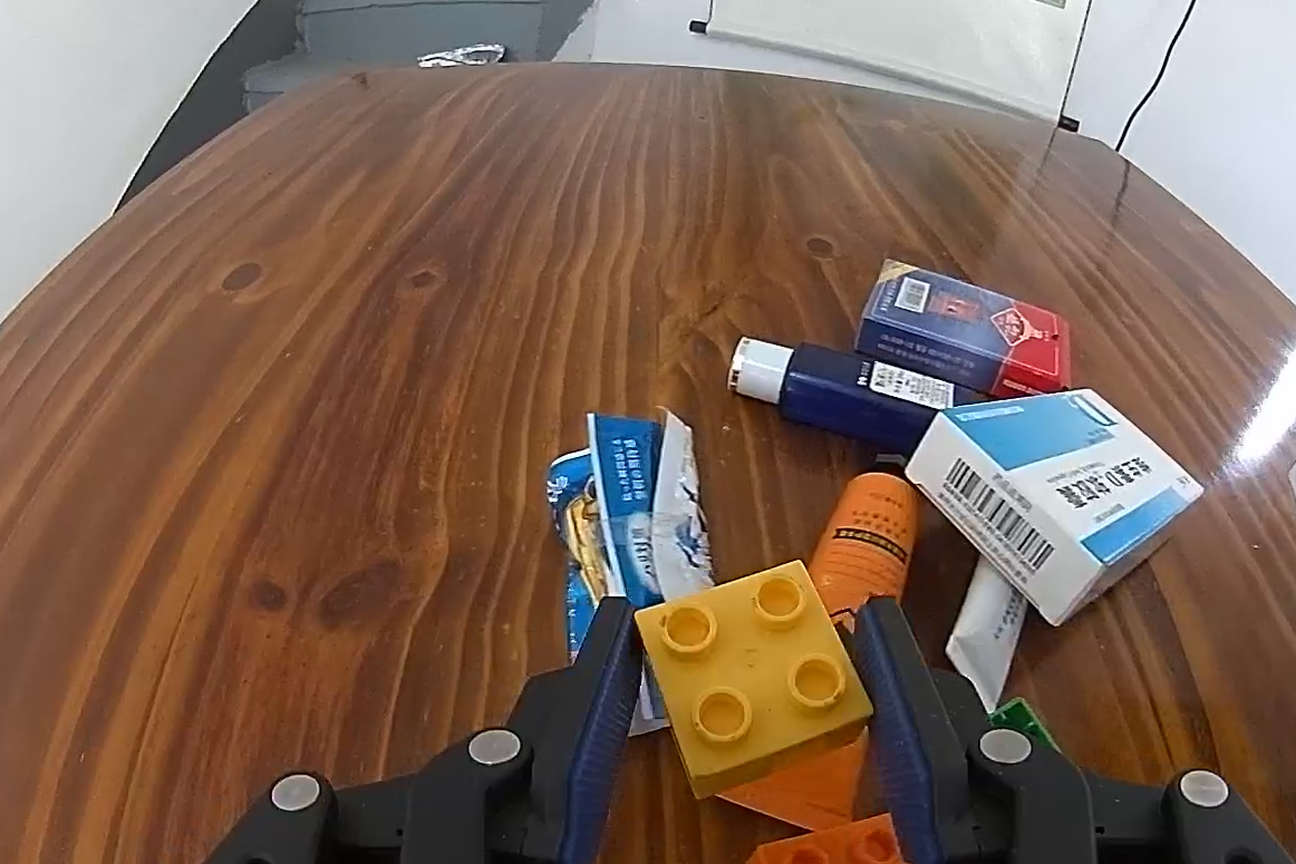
[request] Which side of the white cap at <762, 362>, right or left as the camera sees it, would you poke so that it slides closer to the red-and-blue pack at <960, 332>?
[reply] left
[request] For someone standing in front of the camera and facing it, is the red-and-blue pack at <960, 332> to their right or left?
[reply] left
[request] Is it false that the white cap at <762, 362> is closer to the camera than the yellow toy brick at <762, 689>?
[reply] yes
